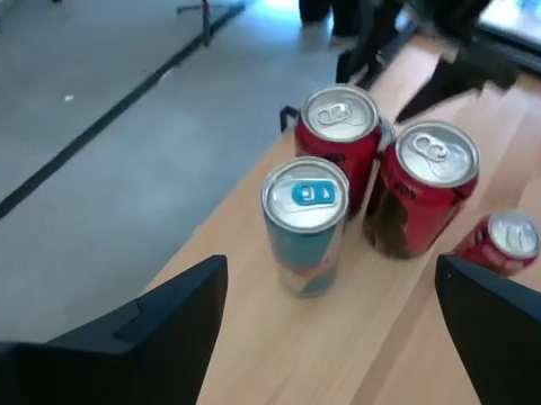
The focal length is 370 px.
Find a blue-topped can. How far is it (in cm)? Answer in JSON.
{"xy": [308, 225], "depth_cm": 20.3}
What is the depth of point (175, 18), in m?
2.09
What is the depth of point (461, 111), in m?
0.60
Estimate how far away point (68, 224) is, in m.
1.43
